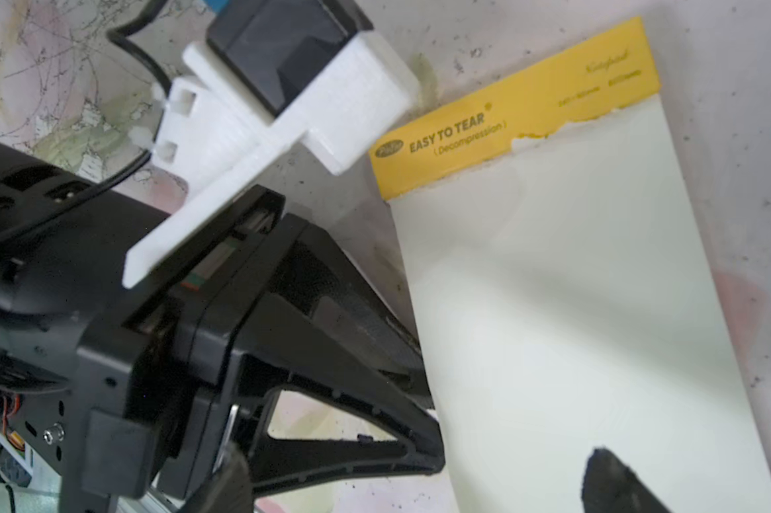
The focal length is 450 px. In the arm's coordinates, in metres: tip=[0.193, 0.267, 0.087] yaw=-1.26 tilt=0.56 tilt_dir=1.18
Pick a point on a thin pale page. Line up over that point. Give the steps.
Thin pale page: pixel (579, 354)
Where the gripper would land: (499, 361)
Offset right in the picture ≈ 0.026 m
Offset up in the picture ≈ 0.005 m
Picture right, in the arm's axes = (cos(yaw), sin(yaw)) = (cos(-1.26), sin(-1.26)) = (0.306, -0.952)
Picture up, in the arm's axes = (-sin(yaw), cos(yaw)) = (0.952, 0.306)
Move = offset right * picture right + offset up * picture up = 0.026 * (0.306, -0.952) + 0.005 * (0.952, 0.306) = (0.013, -0.023) m
Goal = tip + move = (0.193, 0.267) + (0.013, -0.023) = (0.206, 0.244) m
Length of the move = sqrt(0.013^2 + (-0.023)^2) = 0.026 m
Lined up before moving (within 0.02 m)? 0.026 >= 0.02, so no
